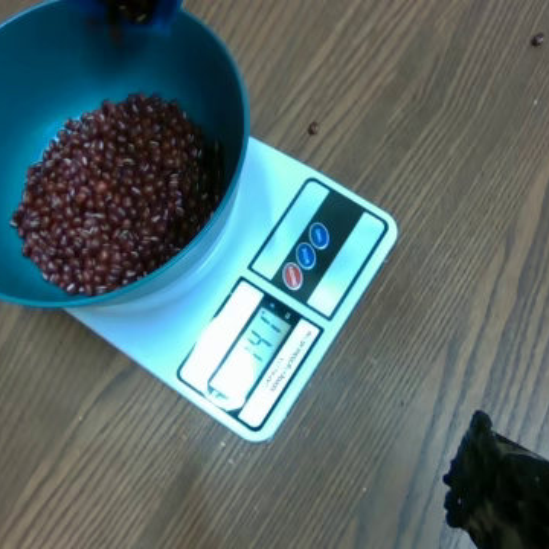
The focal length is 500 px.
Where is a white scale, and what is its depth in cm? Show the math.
Position in the image: (231, 333)
Edges: (165, 381), (315, 171)
Size in the image = sqrt((315 - 165)^2 + (381 - 171)^2) = 258 px
Actual size ≈ 15.0 cm
Depth = focal length * actual size / size in the image = 500 * 15.0 / 258 = 29.1 cm
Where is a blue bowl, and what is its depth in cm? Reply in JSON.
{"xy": [37, 75], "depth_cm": 28.3}
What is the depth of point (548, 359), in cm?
26.7
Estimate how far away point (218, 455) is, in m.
0.279
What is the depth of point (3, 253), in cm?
26.8
